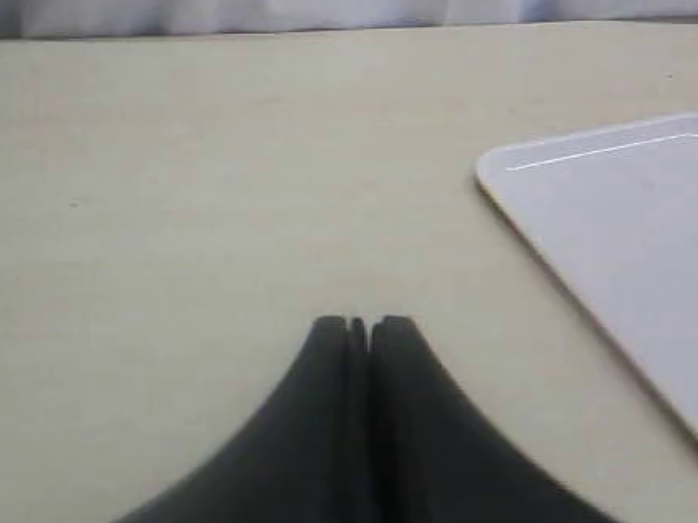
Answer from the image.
the spot at pixel (503, 119) z-depth:
54.6 centimeters
the spot at pixel (29, 406) z-depth:
35.1 centimeters
the spot at pixel (416, 445) z-depth:
8.1 centimeters
the spot at pixel (636, 411) z-depth:
34.4 centimeters
the spot at pixel (159, 324) z-depth:
38.9 centimeters
